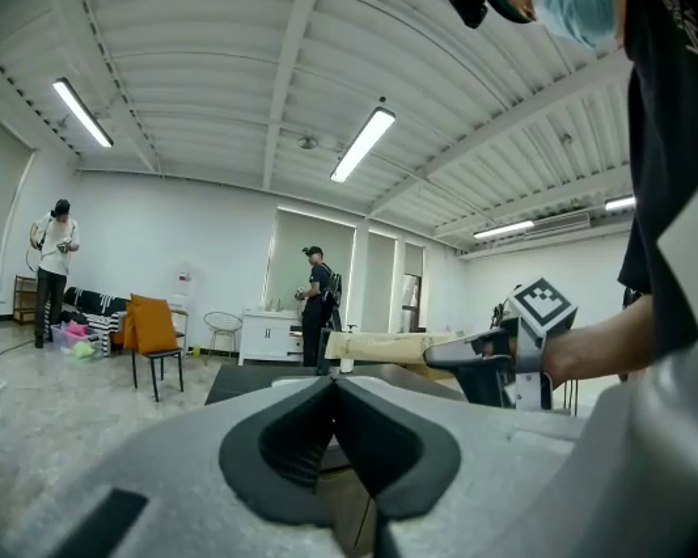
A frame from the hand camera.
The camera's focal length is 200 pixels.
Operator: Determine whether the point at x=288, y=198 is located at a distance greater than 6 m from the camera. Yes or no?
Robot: No
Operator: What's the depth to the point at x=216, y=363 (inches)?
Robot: Roughly 91.0 in.
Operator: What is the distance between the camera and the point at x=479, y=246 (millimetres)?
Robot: 4678 mm or so.
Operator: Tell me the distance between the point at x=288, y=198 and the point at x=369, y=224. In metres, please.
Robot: Around 1.706 m.
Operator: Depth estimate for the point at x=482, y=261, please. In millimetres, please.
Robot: 4639 mm from the camera.
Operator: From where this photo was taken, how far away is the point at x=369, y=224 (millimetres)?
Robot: It's 4039 mm away.
